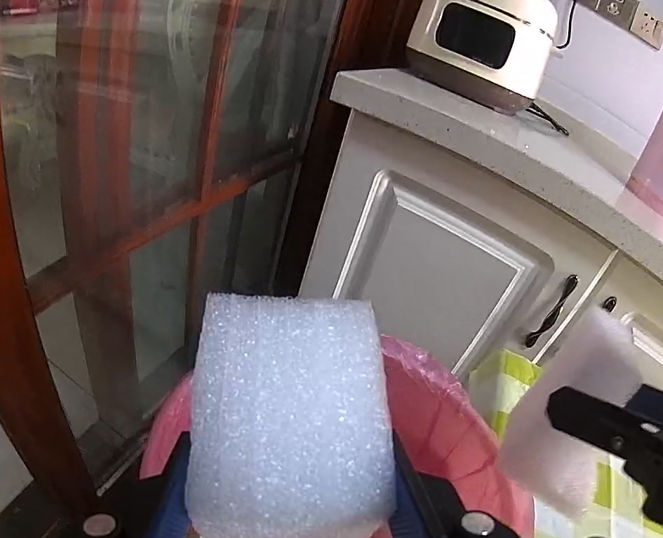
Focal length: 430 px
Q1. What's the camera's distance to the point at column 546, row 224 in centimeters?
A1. roughly 48.1 centimeters

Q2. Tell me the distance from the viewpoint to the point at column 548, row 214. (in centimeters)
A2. roughly 47.3 centimeters

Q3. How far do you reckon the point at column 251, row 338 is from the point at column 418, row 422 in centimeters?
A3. roughly 24.1 centimeters

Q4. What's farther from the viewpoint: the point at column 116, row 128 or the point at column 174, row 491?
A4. the point at column 116, row 128

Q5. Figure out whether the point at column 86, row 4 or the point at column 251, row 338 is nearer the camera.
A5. the point at column 251, row 338

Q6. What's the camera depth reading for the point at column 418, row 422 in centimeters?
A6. roughly 31.4 centimeters

